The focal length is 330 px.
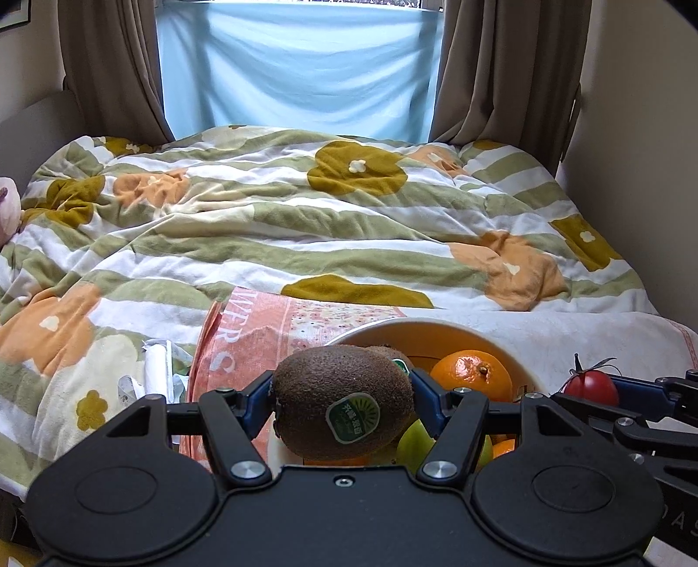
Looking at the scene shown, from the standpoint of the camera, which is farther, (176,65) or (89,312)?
(176,65)

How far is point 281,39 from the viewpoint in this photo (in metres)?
0.967

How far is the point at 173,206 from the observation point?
710 mm

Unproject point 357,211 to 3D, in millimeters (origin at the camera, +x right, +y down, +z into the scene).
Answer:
(31, -207, 716)

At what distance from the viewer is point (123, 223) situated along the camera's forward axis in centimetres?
67.7

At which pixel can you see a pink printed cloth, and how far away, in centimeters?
(261, 336), 26.6 centimeters

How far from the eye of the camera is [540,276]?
2.037ft

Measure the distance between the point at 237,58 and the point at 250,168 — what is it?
667mm

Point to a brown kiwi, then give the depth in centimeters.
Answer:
(343, 400), 11.5 centimeters

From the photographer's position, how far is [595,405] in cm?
9.9

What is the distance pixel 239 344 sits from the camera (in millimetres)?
256

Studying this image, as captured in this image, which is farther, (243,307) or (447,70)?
(447,70)

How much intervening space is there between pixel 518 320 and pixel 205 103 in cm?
144.0

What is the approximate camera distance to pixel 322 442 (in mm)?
116

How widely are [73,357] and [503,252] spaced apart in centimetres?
92.1

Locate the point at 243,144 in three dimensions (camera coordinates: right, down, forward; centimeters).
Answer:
(-32.7, -51.8, 93.8)

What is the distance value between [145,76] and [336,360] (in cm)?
139.7

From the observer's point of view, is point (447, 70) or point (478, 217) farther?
point (447, 70)

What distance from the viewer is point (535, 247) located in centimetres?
68.3
